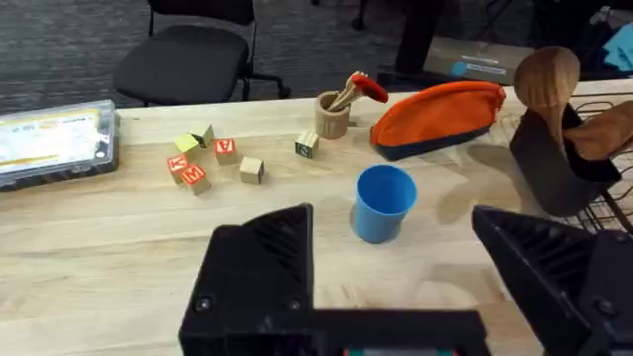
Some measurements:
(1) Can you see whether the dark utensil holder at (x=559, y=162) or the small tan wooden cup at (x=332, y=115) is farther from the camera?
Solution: The small tan wooden cup.
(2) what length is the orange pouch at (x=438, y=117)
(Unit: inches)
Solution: 9.2 in.
